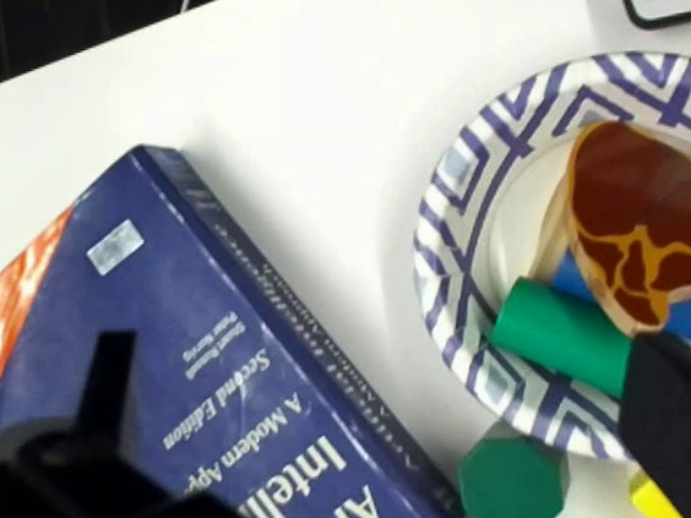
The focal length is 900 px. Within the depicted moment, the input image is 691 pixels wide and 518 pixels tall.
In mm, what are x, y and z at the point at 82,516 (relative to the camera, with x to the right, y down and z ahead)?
(-30, 29, 99)

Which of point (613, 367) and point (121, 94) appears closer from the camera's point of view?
point (613, 367)

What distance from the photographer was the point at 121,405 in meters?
0.125

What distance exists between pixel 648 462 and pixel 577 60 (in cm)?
22.7

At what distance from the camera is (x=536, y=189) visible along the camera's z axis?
388 millimetres

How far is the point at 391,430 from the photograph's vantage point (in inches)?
15.54

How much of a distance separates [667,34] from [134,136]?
0.800ft

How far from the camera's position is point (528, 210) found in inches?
15.32

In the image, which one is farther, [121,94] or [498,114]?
[121,94]

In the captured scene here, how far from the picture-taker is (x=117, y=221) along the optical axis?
0.403 metres

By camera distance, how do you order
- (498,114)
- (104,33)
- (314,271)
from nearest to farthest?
(498,114) → (314,271) → (104,33)

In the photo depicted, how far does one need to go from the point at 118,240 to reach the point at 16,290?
0.195 feet

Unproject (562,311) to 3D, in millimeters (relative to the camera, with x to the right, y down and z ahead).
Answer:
(84, 21, 372)

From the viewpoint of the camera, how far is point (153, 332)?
0.398 m

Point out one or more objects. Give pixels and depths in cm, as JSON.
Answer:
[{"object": "patterned plate", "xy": [460, 185], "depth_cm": 37.6}, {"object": "green block", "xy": [512, 484], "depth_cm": 36.1}]

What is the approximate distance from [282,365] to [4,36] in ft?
4.001

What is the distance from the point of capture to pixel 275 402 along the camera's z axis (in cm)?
38.3

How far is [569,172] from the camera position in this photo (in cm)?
36.1
